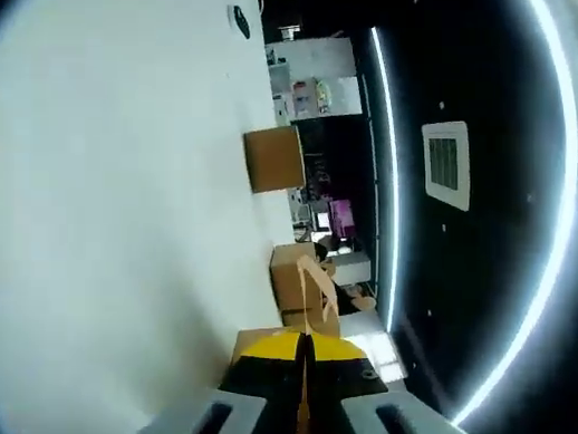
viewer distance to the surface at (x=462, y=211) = 2076 millimeters
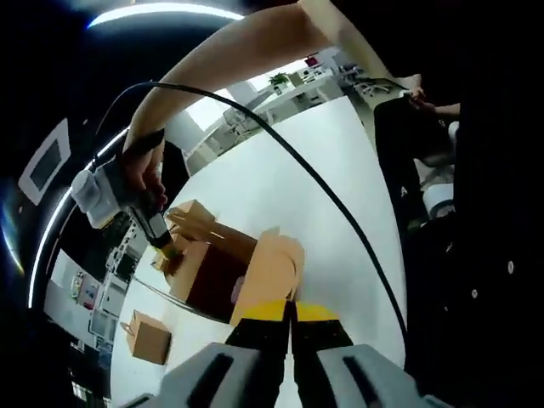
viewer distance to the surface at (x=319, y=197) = 324 millimeters
